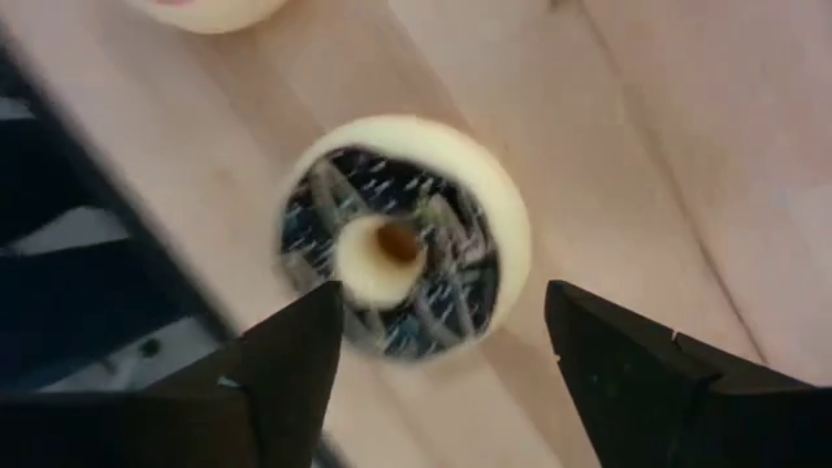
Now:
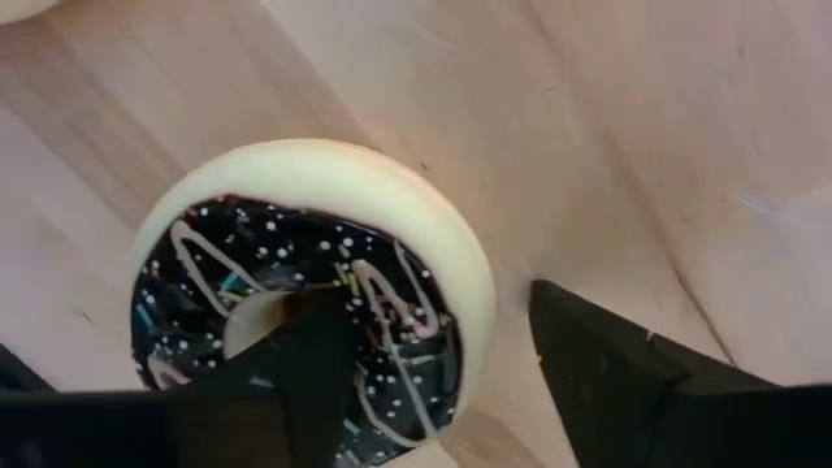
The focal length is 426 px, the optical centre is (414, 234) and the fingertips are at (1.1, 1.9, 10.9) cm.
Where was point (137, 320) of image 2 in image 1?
[288, 223]
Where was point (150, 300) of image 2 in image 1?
[298, 210]
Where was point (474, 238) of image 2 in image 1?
[519, 197]
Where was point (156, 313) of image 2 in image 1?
[301, 219]
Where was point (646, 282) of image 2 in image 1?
[671, 249]
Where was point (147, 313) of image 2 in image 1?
[296, 219]
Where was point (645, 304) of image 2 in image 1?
[671, 268]
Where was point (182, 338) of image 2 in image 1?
[314, 238]
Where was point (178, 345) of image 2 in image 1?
[311, 243]
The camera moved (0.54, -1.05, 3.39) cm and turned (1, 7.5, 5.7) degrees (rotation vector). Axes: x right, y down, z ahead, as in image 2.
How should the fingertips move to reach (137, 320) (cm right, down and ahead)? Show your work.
Same point in image 1: (288, 223)
Lens distortion: small
Corrected for the turn = (288, 223) rotated by (-1, -7.5, -5.7) degrees = (225, 246)
Parallax in x = 225 - 137 = 88 px
Pixels from centre = 225 - 414 = -189 px
Depth = (focal length · move right - pixels from centre · move ahead) / parallax = (426 · 0.54 - (-189) · 3.39) / 88 = (230.04 - (-640.71)) / 88 = 870.75 / 88 = 9.9 cm
Right of the camera = (x - centre x) · depth / focal length = (137 - 414) · 9.9 / 426 = -6.4 cm
Down from the camera = (y - centre y) · depth / focal length = (320 - 234) · 9.9 / 426 = 2.0 cm
From the fingertips = (right, down, depth) - fingertips = (-6.4, 2.0, 9.9) - (1.1, 1.9, 10.9) = (-7.5, 0.1, -1.0) cm
Between the fingers? no
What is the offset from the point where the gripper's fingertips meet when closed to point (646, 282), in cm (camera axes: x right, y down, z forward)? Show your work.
Same point in image 1: (671, 249)
Lens distortion: small
Corrected for the turn = (671, 249) rotated by (-1, -7.5, -5.7) degrees = (601, 234)
Parallax in y = 234 - 282 = -48 px
Pixels from centre = 234 - 234 = 0 px
Depth = (focal length · move down - pixels from centre · move ahead) / parallax = (426 · (-1.05) - 0 · 3.39) / (-48) = (-447.3 - 0) / (-48) = -447.3 / (-48) = 9.3 cm
Right of the camera = (x - centre x) · depth / focal length = (646 - 414) · 9.3 / 426 = 5.1 cm
Down from the camera = (y - centre y) · depth / focal length = (282 - 234) · 9.3 / 426 = 1.0 cm
From the fingertips = (right, down, depth) - fingertips = (5.1, 1.0, 9.3) - (1.1, 1.9, 10.9) = (4.0, -0.9, -1.6) cm
Between the fingers? maybe
